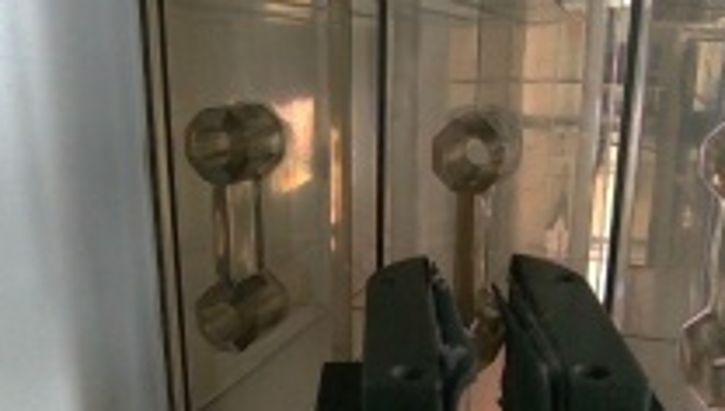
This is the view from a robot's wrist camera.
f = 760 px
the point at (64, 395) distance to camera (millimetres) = 109
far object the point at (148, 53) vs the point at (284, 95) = point at (148, 53)
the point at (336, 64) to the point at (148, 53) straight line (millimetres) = 42
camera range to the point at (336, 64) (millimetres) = 90
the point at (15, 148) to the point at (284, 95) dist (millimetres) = 35
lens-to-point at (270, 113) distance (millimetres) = 94
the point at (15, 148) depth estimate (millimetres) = 100
